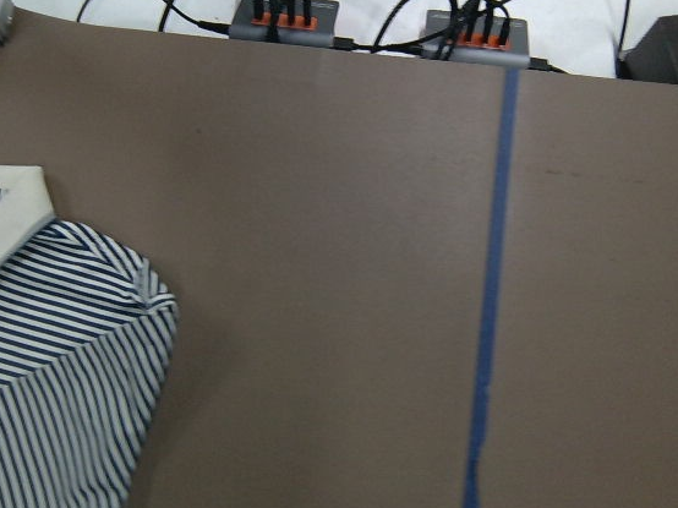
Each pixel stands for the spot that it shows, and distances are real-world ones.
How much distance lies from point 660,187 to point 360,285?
0.707 ft

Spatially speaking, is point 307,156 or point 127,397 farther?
point 307,156

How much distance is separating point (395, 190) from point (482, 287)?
0.284ft

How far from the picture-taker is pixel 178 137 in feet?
1.310

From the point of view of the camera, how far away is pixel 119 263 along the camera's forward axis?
1.223 feet

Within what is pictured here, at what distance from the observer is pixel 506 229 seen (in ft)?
1.246

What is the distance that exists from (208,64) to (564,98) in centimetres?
26.0

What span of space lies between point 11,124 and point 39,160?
0.038m

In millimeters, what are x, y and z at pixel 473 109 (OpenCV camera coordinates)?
(96, -103, 403)

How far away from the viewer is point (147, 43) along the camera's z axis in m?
0.418

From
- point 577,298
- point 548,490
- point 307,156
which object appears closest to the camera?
point 548,490

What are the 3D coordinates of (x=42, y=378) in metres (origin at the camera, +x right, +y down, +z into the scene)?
(-0.188, 0.079, 0.359)

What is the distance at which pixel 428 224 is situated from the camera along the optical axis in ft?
1.251

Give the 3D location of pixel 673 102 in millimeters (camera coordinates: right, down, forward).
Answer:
(238, -108, 403)

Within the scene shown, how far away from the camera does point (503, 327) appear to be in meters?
0.364

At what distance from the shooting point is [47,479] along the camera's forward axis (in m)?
0.343

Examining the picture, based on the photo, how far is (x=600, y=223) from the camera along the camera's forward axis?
38.1 cm

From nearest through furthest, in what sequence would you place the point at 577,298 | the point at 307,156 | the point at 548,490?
the point at 548,490 → the point at 577,298 → the point at 307,156

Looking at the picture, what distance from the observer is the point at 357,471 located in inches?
13.48

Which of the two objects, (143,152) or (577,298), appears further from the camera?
(143,152)

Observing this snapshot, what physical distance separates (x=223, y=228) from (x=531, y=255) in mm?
206

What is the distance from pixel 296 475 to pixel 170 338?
0.115 meters
